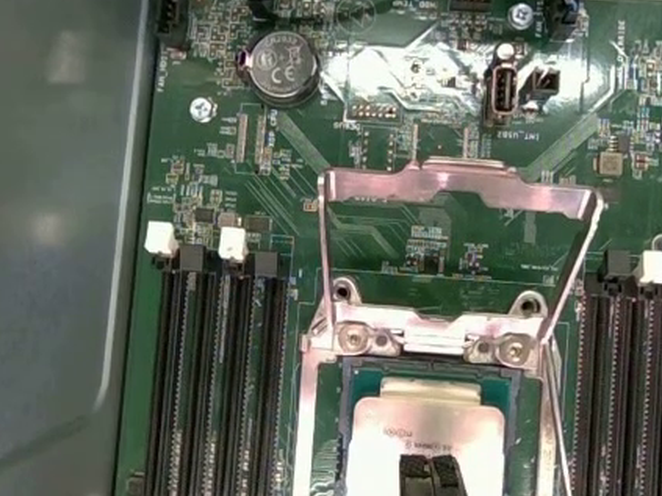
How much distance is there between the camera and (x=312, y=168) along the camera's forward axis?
0.615 feet

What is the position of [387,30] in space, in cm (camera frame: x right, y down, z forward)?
(1.7, -6.6, 18.6)

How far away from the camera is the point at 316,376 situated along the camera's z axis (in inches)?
7.25

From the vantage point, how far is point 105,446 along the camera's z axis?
187 millimetres

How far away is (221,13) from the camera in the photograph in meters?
0.191

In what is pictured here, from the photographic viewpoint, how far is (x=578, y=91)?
0.589 ft

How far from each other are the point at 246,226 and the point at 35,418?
74 millimetres

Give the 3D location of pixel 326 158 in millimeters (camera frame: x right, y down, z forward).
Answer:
(-1, -27, 187)

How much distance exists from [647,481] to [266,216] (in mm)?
134

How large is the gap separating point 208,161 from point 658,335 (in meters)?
0.142

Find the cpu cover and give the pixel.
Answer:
(457, 188)

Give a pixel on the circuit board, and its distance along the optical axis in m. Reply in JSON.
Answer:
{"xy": [402, 74], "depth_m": 0.185}

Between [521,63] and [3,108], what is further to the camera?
[521,63]

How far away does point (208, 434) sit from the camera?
0.187 meters

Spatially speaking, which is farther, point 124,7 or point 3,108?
point 124,7

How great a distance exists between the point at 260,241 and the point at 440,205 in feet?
0.180

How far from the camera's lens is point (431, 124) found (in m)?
0.184

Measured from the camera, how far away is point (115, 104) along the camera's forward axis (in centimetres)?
17.7
